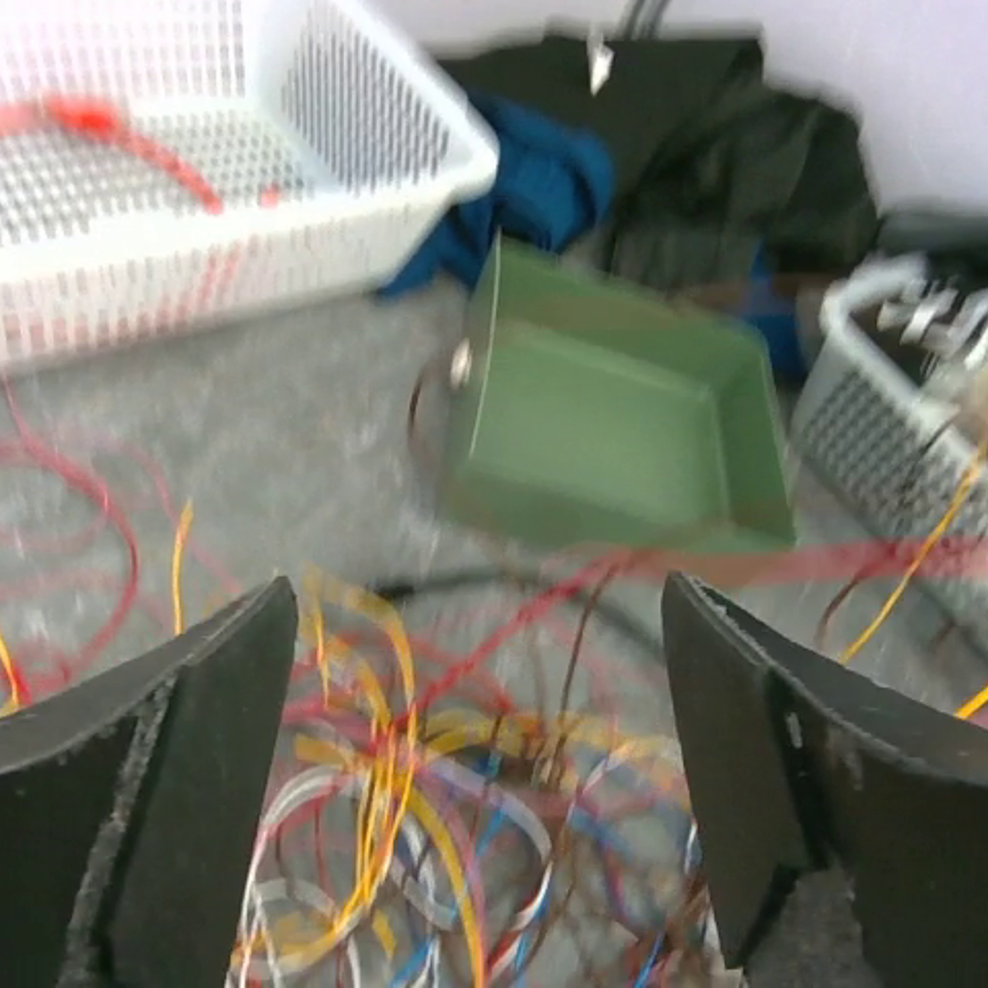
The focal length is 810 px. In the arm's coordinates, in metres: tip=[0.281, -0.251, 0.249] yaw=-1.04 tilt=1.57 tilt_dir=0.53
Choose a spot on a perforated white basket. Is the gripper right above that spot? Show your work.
Perforated white basket: pixel (52, 248)
Going straight down, the gripper lands at: (302, 894)
Gap right in the picture: about -0.147 m
Gap up in the picture: about 0.204 m
Picture right, in the arm's axes = (cos(yaw), sin(yaw)) = (cos(-1.04), sin(-1.04)) = (0.506, -0.862)
Picture up, in the arm's axes = (-sin(yaw), cos(yaw)) = (0.862, 0.506)
Move = gap right * picture right + gap up * picture up = -0.147 * (0.506, -0.862) + 0.204 * (0.862, 0.506) = (0.101, 0.230) m
New position = tip + move = (0.281, -0.251) + (0.101, 0.230) = (0.382, -0.021) m
Length of the move = sqrt(0.101^2 + 0.230^2) = 0.251 m
Lined up (within 0.02 m)? 0.251 >= 0.02, so no
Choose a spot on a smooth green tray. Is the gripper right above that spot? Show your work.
Smooth green tray: pixel (614, 420)
Going straight down, the gripper lands at: (302, 894)
Gap right in the picture: about 0.164 m
Gap up in the picture: about 0.305 m
Picture right, in the arm's axes = (cos(yaw), sin(yaw)) = (cos(-1.04), sin(-1.04)) = (0.506, -0.862)
Picture up, in the arm's axes = (-sin(yaw), cos(yaw)) = (0.862, 0.506)
Move = gap right * picture right + gap up * picture up = 0.164 * (0.506, -0.862) + 0.305 * (0.862, 0.506) = (0.346, 0.013) m
New position = tip + move = (0.281, -0.251) + (0.346, 0.013) = (0.627, -0.238) m
Length of the move = sqrt(0.346^2 + 0.013^2) = 0.346 m
Lined up (within 0.02 m)? 0.346 >= 0.02, so no
